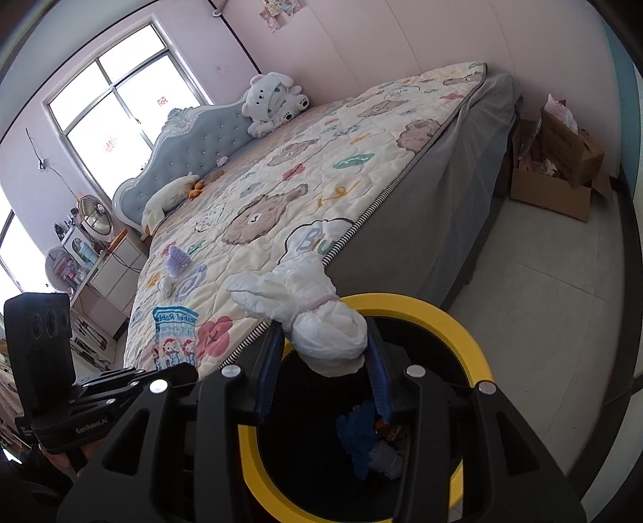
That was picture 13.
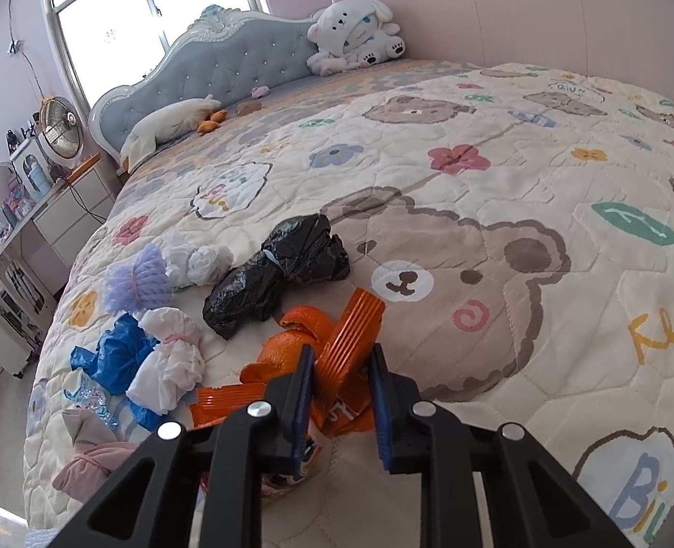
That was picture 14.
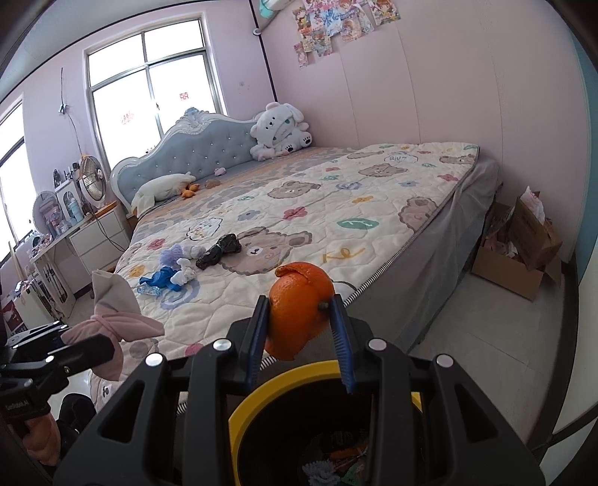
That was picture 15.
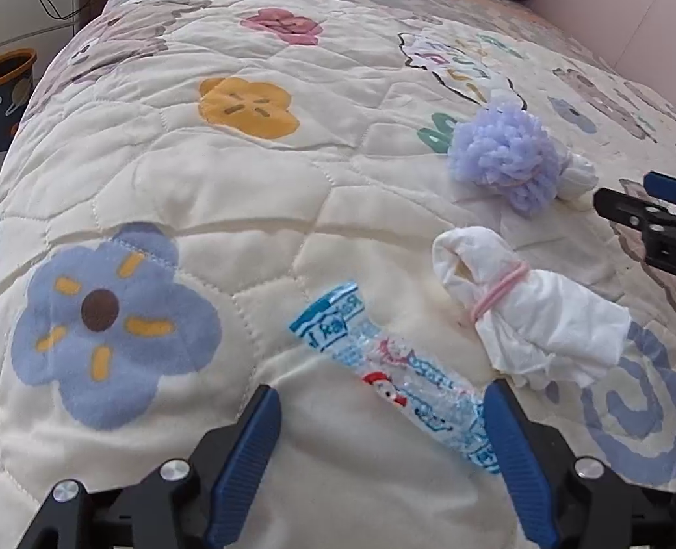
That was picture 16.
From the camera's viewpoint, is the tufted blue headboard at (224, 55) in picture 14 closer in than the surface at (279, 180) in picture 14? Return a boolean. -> false
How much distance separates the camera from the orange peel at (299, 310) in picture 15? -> 11.0 cm
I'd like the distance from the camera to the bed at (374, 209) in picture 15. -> 60.3 cm
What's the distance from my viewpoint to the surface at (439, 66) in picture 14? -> 117.1 cm
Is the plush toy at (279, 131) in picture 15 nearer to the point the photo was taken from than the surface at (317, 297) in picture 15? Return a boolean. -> false
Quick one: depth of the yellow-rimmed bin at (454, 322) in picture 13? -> 20.9 cm
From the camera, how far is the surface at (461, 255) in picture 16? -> 14.7 cm
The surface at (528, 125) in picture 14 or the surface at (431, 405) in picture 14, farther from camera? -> the surface at (528, 125) in picture 14
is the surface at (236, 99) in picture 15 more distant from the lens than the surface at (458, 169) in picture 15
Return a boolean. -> true
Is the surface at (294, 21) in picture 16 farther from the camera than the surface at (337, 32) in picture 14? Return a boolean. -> false
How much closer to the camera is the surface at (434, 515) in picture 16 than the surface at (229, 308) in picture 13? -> 25.1 cm
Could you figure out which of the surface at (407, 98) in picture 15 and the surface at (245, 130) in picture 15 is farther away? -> the surface at (245, 130) in picture 15
